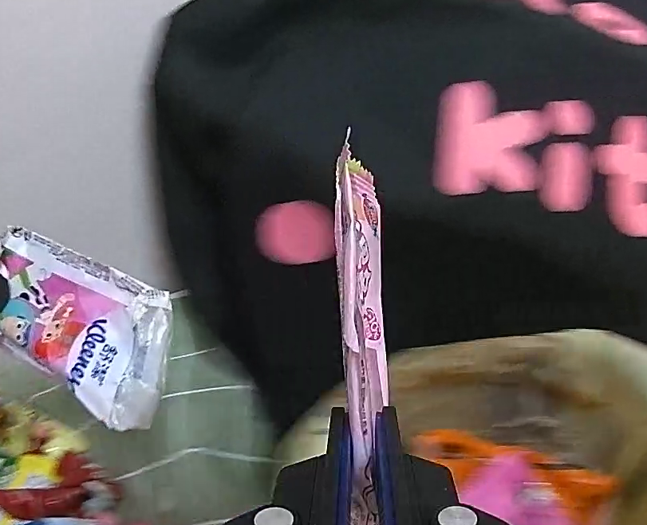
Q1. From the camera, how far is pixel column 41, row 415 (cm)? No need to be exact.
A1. approx. 37 centimeters

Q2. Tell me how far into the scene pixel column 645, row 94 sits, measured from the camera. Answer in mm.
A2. approx. 243 millimeters

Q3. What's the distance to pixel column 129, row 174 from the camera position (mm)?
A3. approx. 348 millimeters

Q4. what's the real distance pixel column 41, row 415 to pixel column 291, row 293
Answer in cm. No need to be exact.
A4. approx. 27 centimeters

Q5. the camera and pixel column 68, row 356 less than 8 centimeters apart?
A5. no

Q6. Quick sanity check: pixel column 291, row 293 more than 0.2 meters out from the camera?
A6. yes

